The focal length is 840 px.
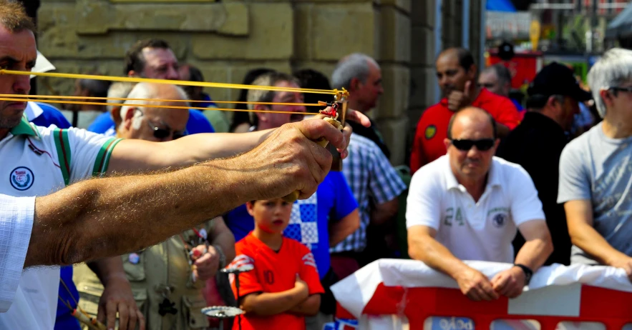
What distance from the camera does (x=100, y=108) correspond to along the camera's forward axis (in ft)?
22.6

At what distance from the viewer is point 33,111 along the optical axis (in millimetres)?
3793

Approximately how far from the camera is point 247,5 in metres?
7.04

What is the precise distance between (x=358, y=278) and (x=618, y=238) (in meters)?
1.46

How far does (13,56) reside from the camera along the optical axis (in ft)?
8.90

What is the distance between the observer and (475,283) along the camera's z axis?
13.3 feet

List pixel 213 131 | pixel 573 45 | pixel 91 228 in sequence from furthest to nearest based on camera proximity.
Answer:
1. pixel 573 45
2. pixel 213 131
3. pixel 91 228

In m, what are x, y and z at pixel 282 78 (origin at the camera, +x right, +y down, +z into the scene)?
(-0.20, -0.50, 4.87)

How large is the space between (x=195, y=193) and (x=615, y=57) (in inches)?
138

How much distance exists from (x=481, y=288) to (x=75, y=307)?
191 centimetres

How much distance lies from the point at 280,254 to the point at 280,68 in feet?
10.4

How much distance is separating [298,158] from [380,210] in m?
3.45

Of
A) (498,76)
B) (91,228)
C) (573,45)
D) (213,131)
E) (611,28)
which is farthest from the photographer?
(573,45)

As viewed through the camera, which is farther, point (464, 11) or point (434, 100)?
point (464, 11)

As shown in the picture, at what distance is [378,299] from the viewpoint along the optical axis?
4246mm

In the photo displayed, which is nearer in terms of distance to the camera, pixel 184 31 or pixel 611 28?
pixel 184 31

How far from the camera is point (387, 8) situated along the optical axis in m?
7.55

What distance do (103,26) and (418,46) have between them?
417 cm

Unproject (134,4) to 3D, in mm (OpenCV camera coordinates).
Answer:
(-1564, -1382, 7215)

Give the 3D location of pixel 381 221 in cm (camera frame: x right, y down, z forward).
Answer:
(43, 37, 554)

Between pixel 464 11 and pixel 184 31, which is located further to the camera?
pixel 464 11

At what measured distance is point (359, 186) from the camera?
17.4 feet

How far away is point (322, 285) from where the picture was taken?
4.71 m
